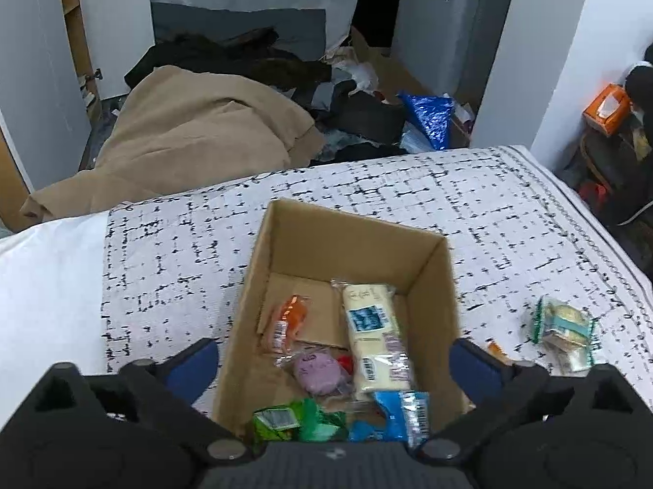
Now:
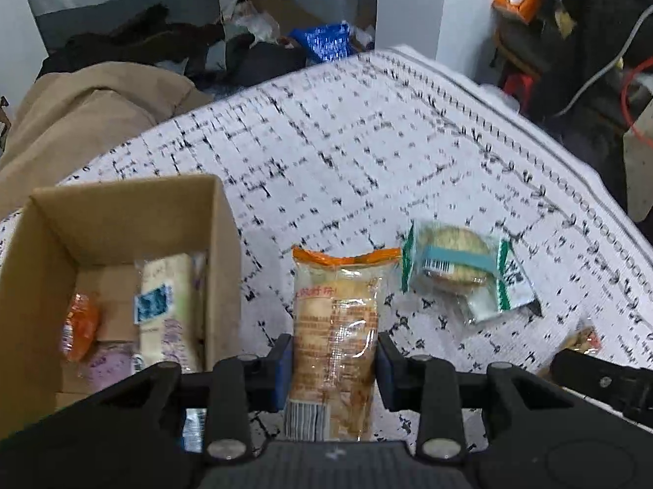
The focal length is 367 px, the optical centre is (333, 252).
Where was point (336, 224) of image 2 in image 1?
[485, 288]
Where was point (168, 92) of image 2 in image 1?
[294, 123]
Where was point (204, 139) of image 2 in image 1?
[376, 190]
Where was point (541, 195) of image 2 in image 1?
[613, 292]
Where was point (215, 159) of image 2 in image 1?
[388, 210]
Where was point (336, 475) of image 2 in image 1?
on the gripper
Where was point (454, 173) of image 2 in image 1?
[559, 266]
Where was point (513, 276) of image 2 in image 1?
[596, 345]
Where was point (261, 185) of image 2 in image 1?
hidden
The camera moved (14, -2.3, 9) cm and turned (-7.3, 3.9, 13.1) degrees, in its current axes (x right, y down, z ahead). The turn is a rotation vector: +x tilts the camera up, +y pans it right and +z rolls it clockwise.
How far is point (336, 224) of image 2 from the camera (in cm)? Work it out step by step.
Same point in image 1: (485, 288)
Lens distortion: too large to triangulate
Depth by eye ≈ 30.3 cm
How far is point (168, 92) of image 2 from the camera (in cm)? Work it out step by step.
Same point in image 1: (294, 123)
Lens distortion: too large to triangulate
Depth by eye ≈ 71.5 cm
